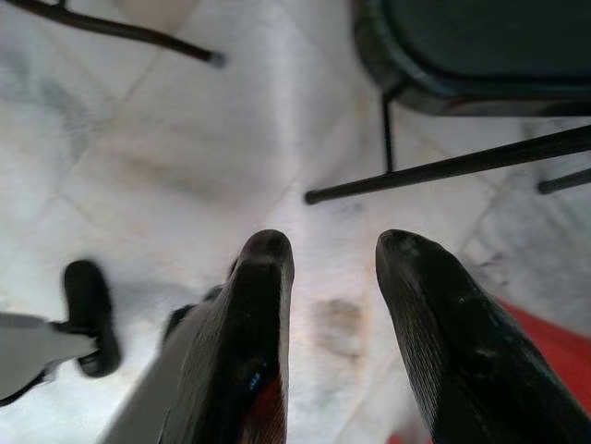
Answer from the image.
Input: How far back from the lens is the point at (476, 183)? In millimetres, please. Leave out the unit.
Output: 698
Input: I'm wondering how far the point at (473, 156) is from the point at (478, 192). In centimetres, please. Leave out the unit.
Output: 34.0
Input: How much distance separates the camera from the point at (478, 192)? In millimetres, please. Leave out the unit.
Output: 699
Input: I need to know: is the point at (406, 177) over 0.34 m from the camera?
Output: Yes.
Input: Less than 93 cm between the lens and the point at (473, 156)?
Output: Yes.
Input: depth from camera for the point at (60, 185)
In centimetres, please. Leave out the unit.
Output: 64.3
